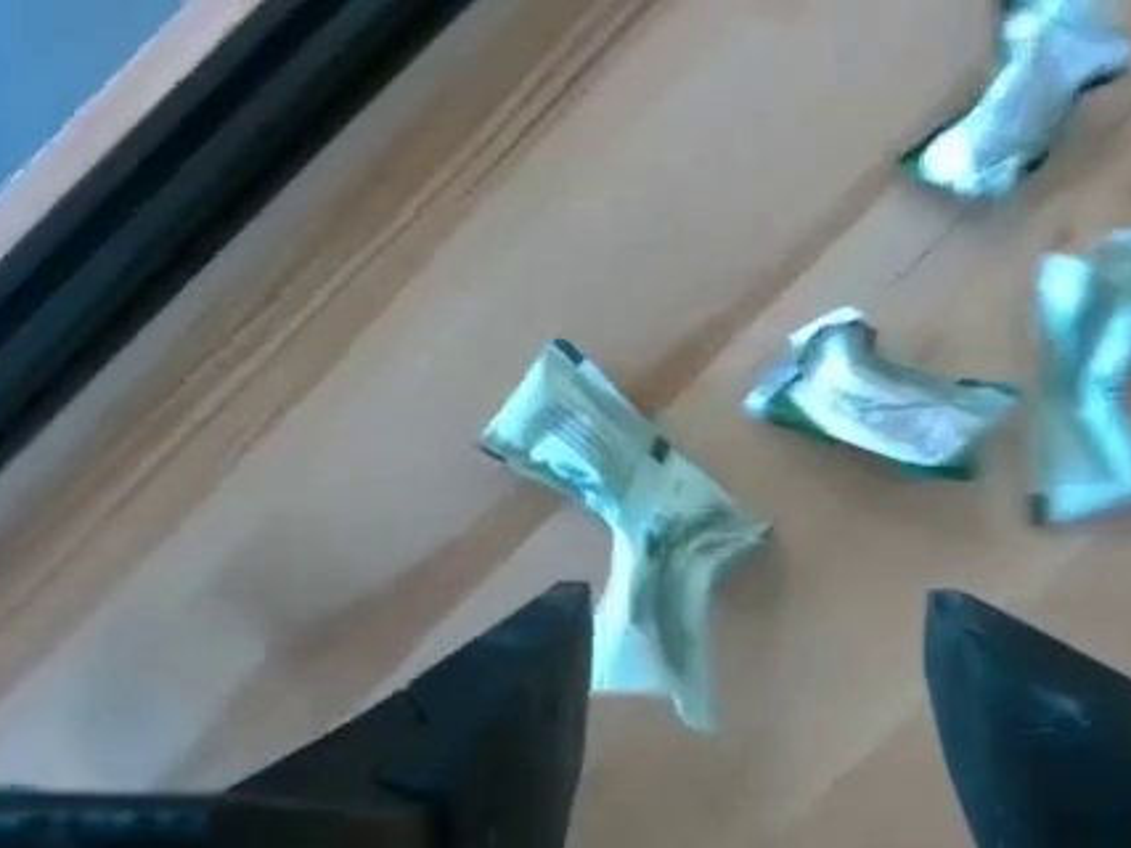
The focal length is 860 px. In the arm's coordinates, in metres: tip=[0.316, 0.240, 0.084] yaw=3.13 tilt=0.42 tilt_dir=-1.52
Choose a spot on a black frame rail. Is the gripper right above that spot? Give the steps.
Black frame rail: at (157, 239)
Spot straight below the gripper: (752, 595)
Gap right in the image ≈ -0.127 m
Gap up in the image ≈ 0.078 m
Image right, in the arm's axes = (cos(yaw), sin(yaw)) = (cos(3.13), sin(3.13)) = (-1.000, 0.012)
Image up, in the arm's axes = (-sin(yaw), cos(yaw)) = (-0.012, -1.000)
Move = gap right × image right + gap up × image up = -0.127 × (-1.000, 0.012) + 0.078 × (-0.012, -1.000) = (0.126, -0.080) m
Goal = tip + move = (0.316, 0.240) + (0.126, -0.080) = (0.442, 0.160) m
Distance to move = √(0.126² + (-0.080)²) = 0.149 m
Lined up (within 0.02 m)? 0.149 ≥ 0.02, so no
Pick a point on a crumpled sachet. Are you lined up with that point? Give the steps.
Crumpled sachet: at (647, 650)
Spot straight below the gripper: (752, 595)
Gap right in the image ≈ -0.021 m
Gap up in the image ≈ -0.007 m
Image right, in the arm's axes = (cos(yaw), sin(yaw)) = (cos(3.13), sin(3.13)) = (-1.000, 0.012)
Image up, in the arm's axes = (-sin(yaw), cos(yaw)) = (-0.012, -1.000)
Move = gap right × image right + gap up × image up = -0.021 × (-1.000, 0.012) + (-0.007) × (-0.012, -1.000) = (0.021, 0.007) m
Goal = tip + move = (0.316, 0.240) + (0.021, 0.007) = (0.337, 0.247) m
Distance to move = √(0.021² + 0.007²) = 0.022 m
Lined up (within 0.02 m)? 0.022 ≥ 0.02, so no
